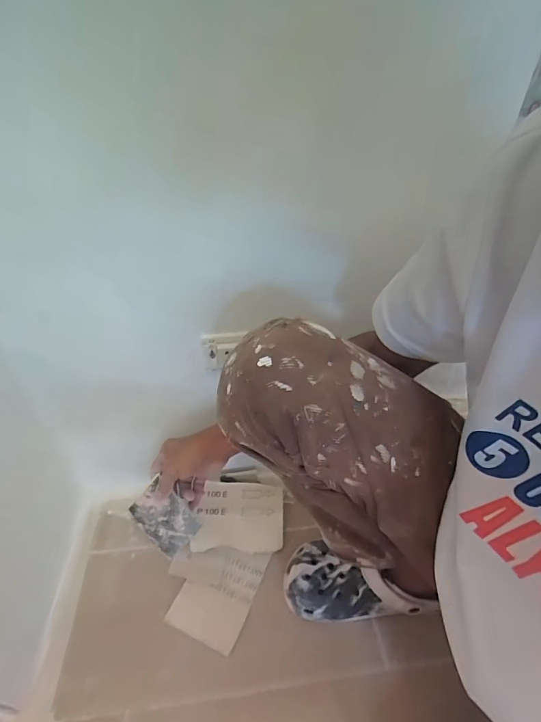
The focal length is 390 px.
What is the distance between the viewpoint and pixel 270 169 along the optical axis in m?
0.349

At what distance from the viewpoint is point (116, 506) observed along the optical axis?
2.281ft

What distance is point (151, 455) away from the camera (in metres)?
0.686

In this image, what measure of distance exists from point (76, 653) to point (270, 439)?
508mm

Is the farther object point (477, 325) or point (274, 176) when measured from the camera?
point (274, 176)

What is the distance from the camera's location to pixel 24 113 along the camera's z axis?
37.8cm

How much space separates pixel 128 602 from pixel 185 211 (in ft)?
1.940

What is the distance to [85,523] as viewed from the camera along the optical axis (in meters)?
0.671

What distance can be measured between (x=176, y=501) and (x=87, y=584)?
0.218 meters

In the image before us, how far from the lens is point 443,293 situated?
0.284 m

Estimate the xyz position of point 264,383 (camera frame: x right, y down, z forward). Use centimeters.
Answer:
(-0.5, 1.7, 28.9)

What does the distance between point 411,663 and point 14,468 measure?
651 mm

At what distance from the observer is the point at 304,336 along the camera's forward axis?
30.7cm

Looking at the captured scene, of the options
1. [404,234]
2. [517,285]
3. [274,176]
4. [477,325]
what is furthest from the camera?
[404,234]

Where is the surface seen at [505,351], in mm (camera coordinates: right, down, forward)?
(146, -6, 243)

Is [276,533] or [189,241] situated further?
[276,533]

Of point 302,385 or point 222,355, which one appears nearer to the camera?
point 302,385

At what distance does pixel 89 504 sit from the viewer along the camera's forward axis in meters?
0.681

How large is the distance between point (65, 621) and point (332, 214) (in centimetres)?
68.4

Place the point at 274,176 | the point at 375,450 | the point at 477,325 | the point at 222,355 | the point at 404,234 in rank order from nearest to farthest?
the point at 477,325 → the point at 375,450 → the point at 274,176 → the point at 404,234 → the point at 222,355

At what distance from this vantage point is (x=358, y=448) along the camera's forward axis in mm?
321

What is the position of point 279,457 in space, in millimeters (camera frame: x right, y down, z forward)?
(7, 80, 326)

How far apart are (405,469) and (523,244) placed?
20.4 centimetres
